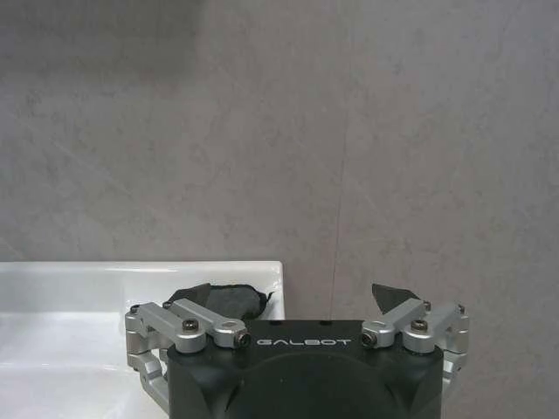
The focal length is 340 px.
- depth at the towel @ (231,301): 42.4 cm
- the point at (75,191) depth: 45.0 cm
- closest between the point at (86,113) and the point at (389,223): the point at (86,113)
